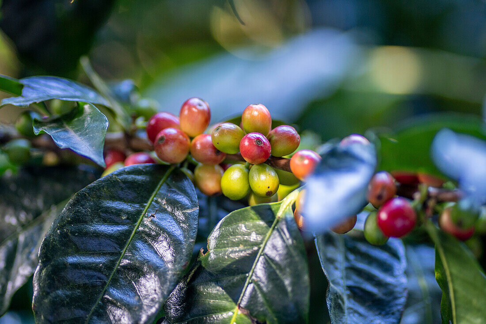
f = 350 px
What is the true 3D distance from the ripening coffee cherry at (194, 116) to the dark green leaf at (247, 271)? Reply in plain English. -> The ripening coffee cherry at (194, 116) and the dark green leaf at (247, 271) are 2.5 inches apart.
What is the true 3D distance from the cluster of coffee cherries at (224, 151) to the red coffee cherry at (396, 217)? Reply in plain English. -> The cluster of coffee cherries at (224, 151) and the red coffee cherry at (396, 217) are 2.6 inches apart.
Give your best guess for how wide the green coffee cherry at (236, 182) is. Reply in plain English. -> The real width of the green coffee cherry at (236, 182) is roughly 0.4 inches.
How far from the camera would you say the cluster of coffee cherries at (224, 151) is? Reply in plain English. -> From the lens, the cluster of coffee cherries at (224, 151) is about 5.4 inches away.
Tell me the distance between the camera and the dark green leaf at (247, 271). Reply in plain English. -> The dark green leaf at (247, 271) appears at a camera distance of 4.7 inches.
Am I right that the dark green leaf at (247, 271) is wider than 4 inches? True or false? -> false
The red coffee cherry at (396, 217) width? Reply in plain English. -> For the red coffee cherry at (396, 217), the width is 0.5 inches.
